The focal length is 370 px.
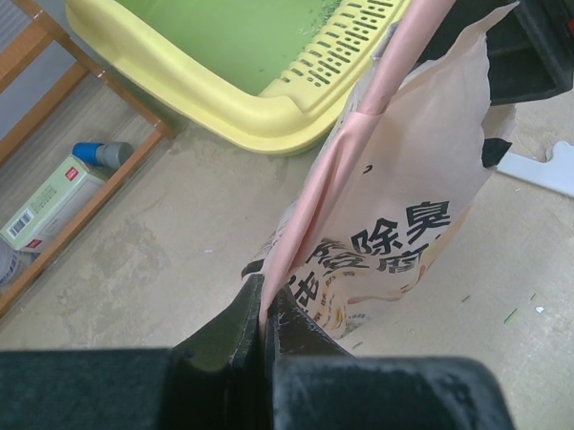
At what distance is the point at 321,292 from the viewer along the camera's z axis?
202 millimetres

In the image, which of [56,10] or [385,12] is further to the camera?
[56,10]

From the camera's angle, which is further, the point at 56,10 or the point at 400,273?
the point at 56,10

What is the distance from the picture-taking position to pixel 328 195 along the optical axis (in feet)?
0.376

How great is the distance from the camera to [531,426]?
0.302 metres

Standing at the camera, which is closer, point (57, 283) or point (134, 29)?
point (134, 29)

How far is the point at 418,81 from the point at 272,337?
0.305 feet

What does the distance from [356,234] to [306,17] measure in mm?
373

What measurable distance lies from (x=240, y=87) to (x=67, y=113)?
238 millimetres

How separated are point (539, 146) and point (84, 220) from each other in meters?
0.480

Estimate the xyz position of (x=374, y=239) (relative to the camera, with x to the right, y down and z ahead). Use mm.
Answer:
(42, 12, 178)

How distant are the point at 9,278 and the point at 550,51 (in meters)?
0.497

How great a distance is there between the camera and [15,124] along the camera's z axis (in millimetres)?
487

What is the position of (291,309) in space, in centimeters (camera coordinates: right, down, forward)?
(0.1, 2.7, 10.4)

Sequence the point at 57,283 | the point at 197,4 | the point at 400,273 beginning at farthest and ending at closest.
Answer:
the point at 197,4 → the point at 57,283 → the point at 400,273

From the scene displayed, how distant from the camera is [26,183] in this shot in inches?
18.46

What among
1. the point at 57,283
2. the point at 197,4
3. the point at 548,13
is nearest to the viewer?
the point at 548,13

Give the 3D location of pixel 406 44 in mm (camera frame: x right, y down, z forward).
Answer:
(32, -46, 100)

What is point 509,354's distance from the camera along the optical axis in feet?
1.045

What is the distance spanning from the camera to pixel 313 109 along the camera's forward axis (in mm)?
317

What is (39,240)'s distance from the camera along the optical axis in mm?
398

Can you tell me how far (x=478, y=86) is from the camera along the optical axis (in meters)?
0.133

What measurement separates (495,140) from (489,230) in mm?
214
